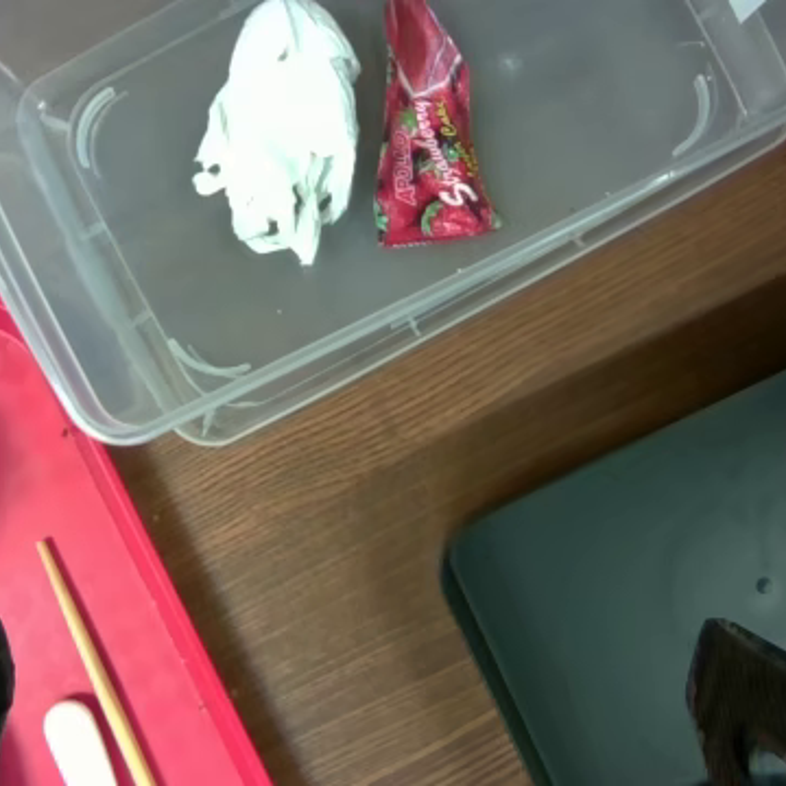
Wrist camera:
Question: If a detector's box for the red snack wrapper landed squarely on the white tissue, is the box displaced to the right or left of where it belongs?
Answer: Left.

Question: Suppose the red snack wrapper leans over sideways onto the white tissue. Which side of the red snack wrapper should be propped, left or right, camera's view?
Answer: Left.

